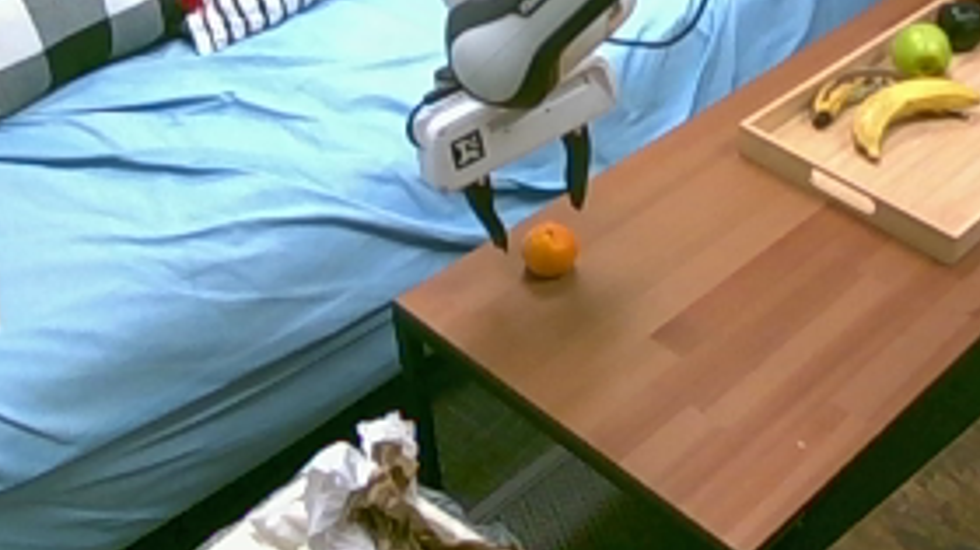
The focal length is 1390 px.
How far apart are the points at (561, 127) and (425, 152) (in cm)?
13.6
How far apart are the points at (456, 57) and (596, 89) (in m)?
0.246
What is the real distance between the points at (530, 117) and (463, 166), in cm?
7.6
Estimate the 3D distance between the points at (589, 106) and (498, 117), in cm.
9.8
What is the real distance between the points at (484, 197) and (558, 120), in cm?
9.8
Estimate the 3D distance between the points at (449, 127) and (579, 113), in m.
0.138
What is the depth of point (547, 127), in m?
1.287
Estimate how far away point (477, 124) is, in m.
1.239
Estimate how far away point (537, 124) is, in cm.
127.8
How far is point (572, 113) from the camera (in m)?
1.298
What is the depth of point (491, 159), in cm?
126.2
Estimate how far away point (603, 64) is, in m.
1.288
